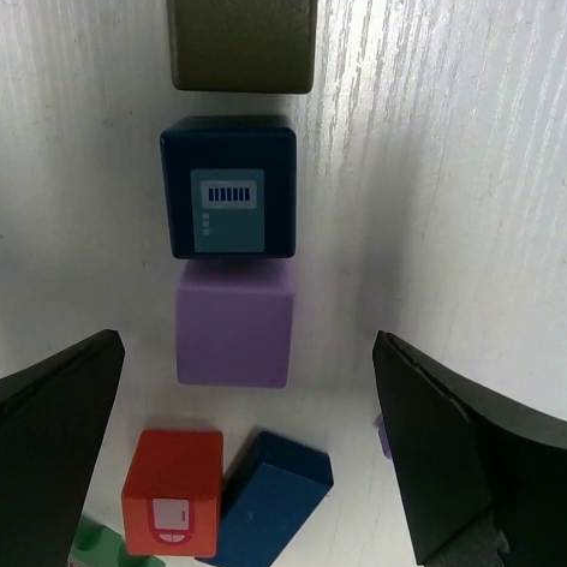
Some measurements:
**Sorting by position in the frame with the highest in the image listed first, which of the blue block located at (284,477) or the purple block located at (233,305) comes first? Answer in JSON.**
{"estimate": "the purple block"}

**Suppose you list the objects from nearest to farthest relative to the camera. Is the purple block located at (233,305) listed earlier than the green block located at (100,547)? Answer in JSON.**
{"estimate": "yes"}

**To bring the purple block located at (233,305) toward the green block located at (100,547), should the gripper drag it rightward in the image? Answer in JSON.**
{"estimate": "no"}

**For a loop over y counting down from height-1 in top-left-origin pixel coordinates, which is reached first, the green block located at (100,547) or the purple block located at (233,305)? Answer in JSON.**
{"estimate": "the green block"}

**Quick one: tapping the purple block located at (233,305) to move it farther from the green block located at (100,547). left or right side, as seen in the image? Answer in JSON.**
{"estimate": "left"}

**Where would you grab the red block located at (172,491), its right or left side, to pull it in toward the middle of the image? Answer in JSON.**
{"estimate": "right"}

